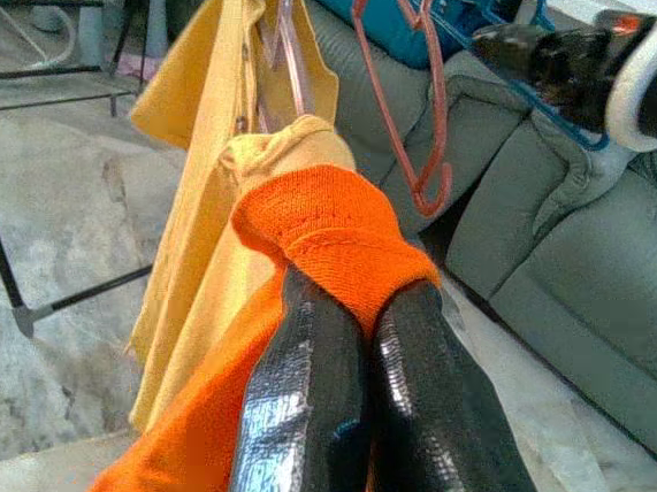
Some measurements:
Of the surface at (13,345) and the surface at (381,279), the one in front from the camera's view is the surface at (381,279).
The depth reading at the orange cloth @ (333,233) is 79 mm.
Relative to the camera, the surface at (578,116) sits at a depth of 273 mm.
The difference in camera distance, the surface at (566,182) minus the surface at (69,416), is 227 mm.
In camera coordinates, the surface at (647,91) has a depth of 228 mm.
